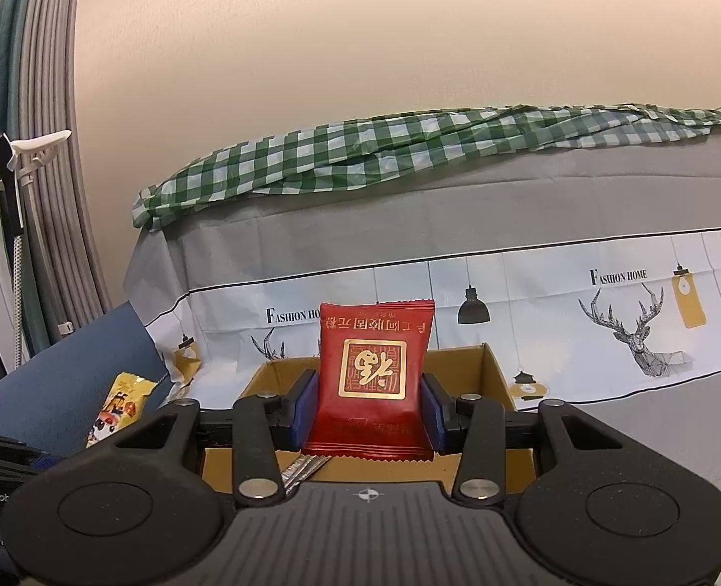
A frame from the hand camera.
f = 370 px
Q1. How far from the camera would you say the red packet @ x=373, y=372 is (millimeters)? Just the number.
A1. 140

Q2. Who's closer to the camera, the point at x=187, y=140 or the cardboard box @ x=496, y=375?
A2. cardboard box @ x=496, y=375

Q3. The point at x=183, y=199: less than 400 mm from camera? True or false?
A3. false

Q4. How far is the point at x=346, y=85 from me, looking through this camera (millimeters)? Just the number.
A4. 748

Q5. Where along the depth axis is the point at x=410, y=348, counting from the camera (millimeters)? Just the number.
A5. 145

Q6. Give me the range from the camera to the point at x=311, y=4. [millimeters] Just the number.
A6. 699

